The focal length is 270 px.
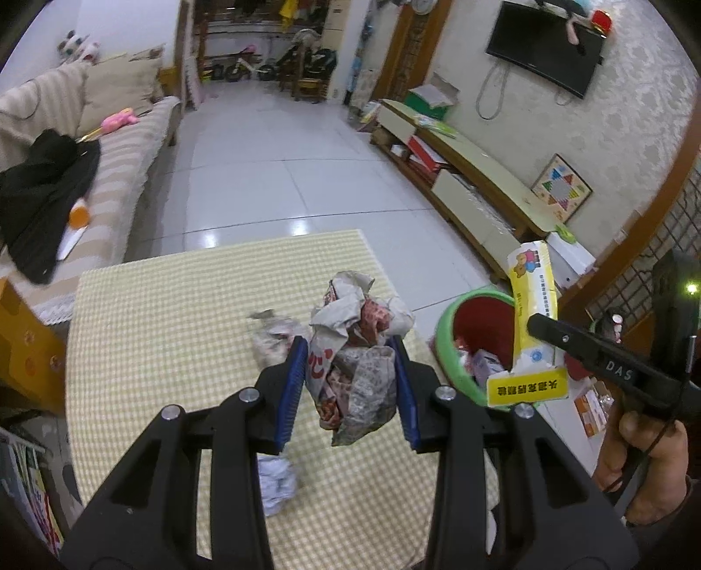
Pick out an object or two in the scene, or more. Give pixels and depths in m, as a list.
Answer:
- crumpled paper wad (357, 347): 0.108 m

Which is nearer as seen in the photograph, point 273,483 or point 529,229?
point 273,483

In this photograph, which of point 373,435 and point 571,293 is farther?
point 571,293

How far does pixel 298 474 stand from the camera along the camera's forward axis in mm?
234

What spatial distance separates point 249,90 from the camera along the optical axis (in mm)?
2718

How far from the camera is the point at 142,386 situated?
0.24 meters

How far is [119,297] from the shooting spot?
0.30 m

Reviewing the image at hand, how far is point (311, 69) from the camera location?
232.2cm

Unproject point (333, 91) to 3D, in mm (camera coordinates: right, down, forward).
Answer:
(-185, -2171, 2660)

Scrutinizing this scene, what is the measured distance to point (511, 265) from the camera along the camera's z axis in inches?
9.03

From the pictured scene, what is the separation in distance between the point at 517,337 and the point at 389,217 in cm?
125.8

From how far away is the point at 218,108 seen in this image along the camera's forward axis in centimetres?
210.1

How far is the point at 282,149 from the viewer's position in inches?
65.54

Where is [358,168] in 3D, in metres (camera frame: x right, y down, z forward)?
(0.062, -0.711, 1.700)

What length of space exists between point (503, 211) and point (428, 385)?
1.34m

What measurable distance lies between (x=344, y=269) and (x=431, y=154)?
133.4 centimetres

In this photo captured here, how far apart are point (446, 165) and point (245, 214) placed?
45.06 inches

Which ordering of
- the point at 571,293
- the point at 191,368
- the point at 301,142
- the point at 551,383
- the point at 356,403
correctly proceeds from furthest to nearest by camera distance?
the point at 301,142, the point at 571,293, the point at 191,368, the point at 551,383, the point at 356,403
